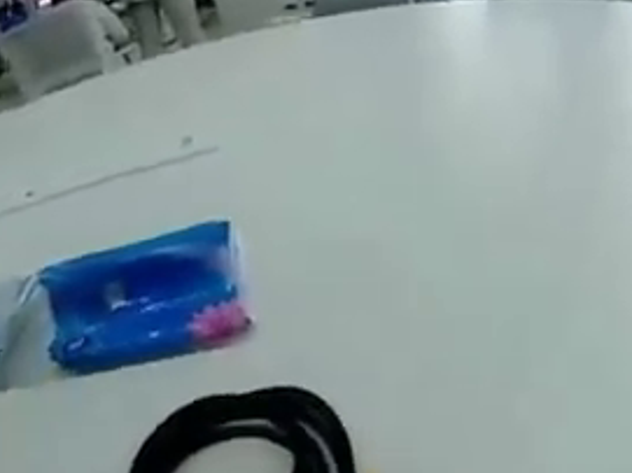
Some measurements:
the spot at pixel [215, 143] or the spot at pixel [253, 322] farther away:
spot at pixel [215, 143]
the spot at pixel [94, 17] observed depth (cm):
201.4
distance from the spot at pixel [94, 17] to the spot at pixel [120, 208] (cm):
205.9
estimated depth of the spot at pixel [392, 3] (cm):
189.9
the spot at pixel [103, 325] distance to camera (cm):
28.1
